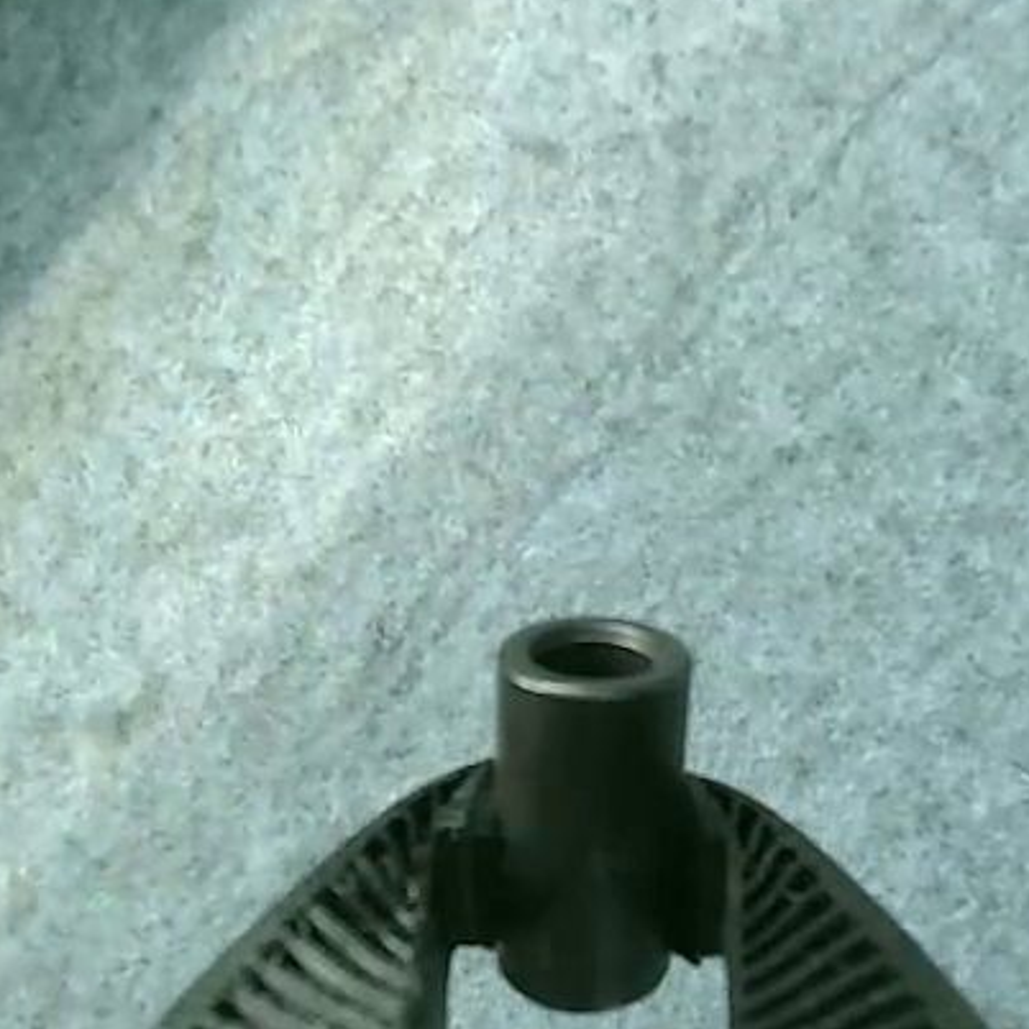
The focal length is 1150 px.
[request] What width must the gripper clear to close on the black sleeve? [inches] Answer in JSON.
[reply] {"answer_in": 0.8}
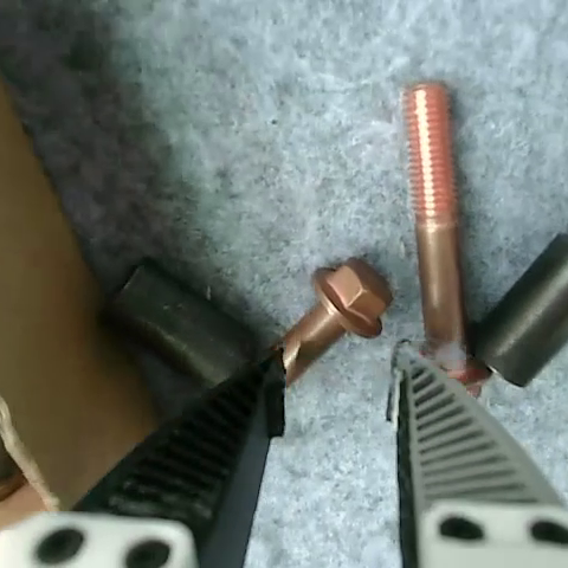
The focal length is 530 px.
[request] What width must the gripper clear to close on the dark metal sleeve? [inches] Answer in JSON.
[reply] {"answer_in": 0.6}
